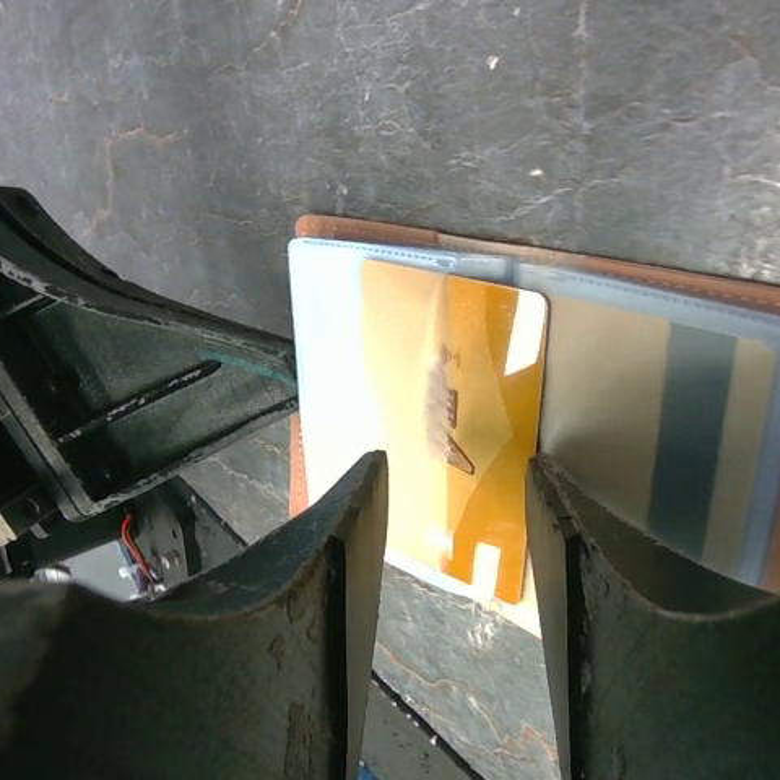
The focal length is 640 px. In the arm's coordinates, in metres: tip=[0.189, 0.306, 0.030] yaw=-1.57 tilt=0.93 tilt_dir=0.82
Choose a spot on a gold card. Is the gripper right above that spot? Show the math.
Gold card: pixel (455, 345)
Spot straight below the gripper: (489, 453)
Offset right in the picture ≈ -0.009 m
Offset up in the picture ≈ 0.026 m
Picture right, in the arm's axes = (cos(yaw), sin(yaw)) = (cos(-1.57), sin(-1.57)) = (0.001, -1.000)
Picture up, in the arm's axes = (-sin(yaw), cos(yaw)) = (1.000, 0.001)
Move = offset right × picture right + offset up × picture up = -0.009 × (0.001, -1.000) + 0.026 × (1.000, 0.001) = (0.026, 0.009) m
New position = tip + move = (0.189, 0.306) + (0.026, 0.009) = (0.215, 0.315) m
Length of the move = √(0.026² + 0.009²) = 0.028 m
Lined up (within 0.02 m)? 0.028 ≥ 0.02, so no
